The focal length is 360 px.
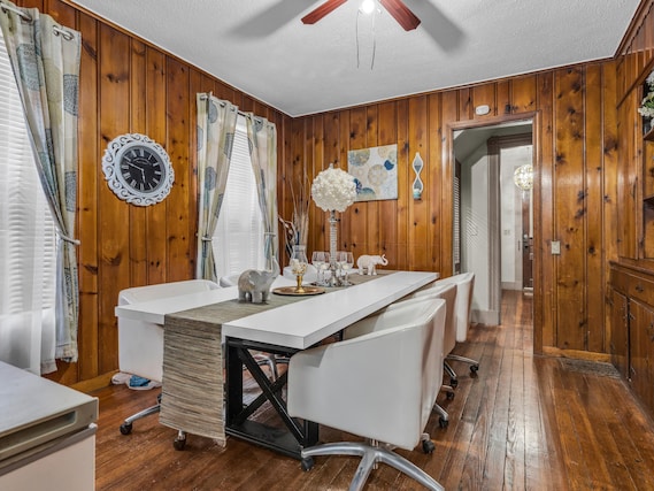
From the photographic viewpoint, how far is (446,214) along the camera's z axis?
367 cm

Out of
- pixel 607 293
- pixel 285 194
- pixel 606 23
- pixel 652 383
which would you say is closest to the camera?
pixel 652 383

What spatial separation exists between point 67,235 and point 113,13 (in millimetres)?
1530

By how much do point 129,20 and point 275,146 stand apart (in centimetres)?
181

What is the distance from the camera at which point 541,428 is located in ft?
6.43

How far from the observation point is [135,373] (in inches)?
75.2

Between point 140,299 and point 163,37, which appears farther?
point 163,37

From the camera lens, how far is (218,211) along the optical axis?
3.37 m

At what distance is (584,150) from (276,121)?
318 cm

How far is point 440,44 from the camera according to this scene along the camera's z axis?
9.12 ft

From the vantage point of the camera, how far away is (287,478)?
1.59 m

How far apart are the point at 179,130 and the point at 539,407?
3.39m

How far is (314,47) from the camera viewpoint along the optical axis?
2.87m

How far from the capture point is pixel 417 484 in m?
1.54

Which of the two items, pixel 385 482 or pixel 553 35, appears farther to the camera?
pixel 553 35

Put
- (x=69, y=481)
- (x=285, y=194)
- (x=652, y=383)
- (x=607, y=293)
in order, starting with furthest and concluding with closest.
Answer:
1. (x=285, y=194)
2. (x=607, y=293)
3. (x=652, y=383)
4. (x=69, y=481)

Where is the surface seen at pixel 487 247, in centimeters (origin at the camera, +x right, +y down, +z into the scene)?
(195, 3, 429)

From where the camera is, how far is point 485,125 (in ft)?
11.4

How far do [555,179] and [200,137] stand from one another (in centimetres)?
318

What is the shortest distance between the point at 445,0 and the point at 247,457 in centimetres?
284

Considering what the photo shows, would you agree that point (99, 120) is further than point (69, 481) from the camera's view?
Yes

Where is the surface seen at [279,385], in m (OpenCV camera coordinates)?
(-0.23, 0.69, 1.79)

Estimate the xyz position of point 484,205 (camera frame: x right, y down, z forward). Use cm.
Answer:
(193, -49, 435)
